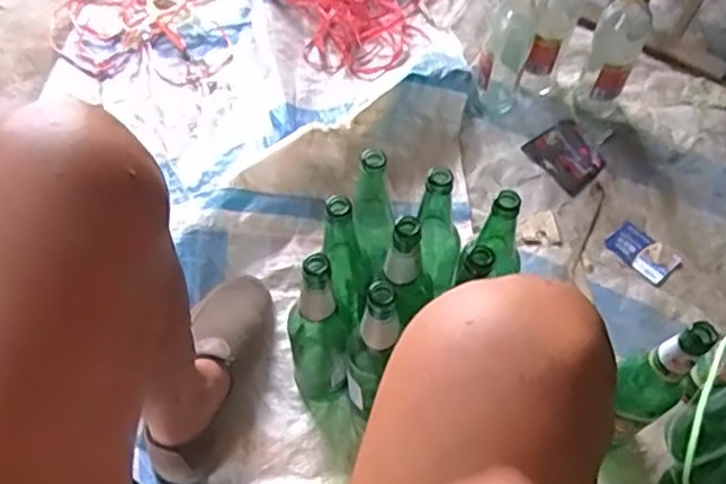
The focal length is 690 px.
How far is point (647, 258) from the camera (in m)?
0.975
